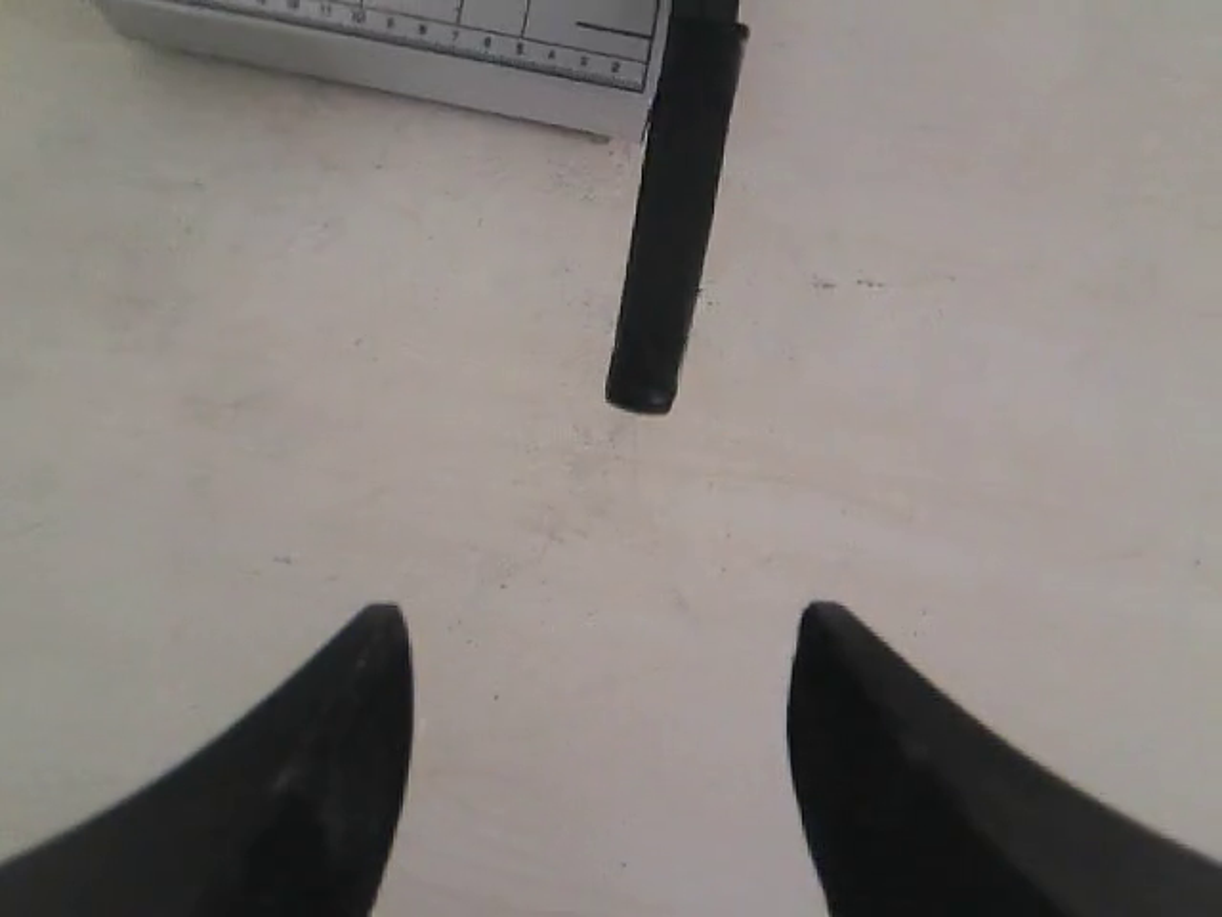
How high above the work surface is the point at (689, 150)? 8.1cm
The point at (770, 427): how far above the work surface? 0.0cm
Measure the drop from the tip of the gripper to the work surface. 19.3cm
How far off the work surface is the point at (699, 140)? 8.1cm
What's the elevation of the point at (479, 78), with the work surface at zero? 2.9cm
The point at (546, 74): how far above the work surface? 3.7cm
